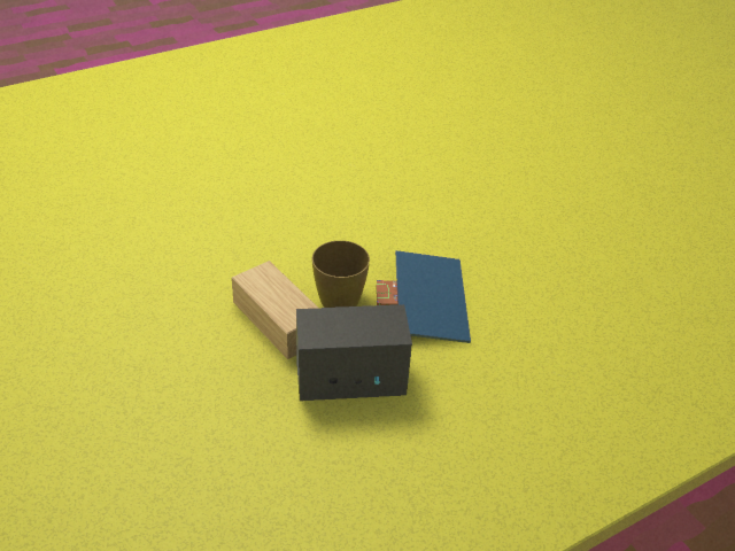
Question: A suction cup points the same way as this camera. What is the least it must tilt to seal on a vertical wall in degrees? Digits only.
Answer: 41

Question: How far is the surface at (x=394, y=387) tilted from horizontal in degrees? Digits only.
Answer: 90

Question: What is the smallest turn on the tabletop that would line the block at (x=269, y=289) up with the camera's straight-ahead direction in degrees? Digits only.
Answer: 40

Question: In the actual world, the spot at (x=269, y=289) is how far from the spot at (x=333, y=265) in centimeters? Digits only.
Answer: 10.1

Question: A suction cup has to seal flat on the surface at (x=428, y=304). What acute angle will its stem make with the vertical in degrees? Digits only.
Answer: 8

